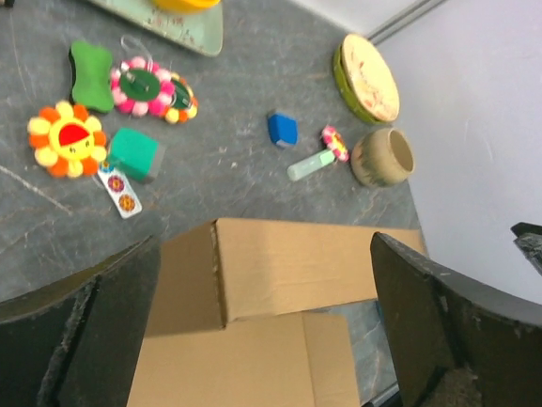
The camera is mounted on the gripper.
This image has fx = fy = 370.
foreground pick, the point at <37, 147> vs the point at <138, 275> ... point at <138, 275>
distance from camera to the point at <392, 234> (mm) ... 350
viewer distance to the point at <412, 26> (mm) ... 854
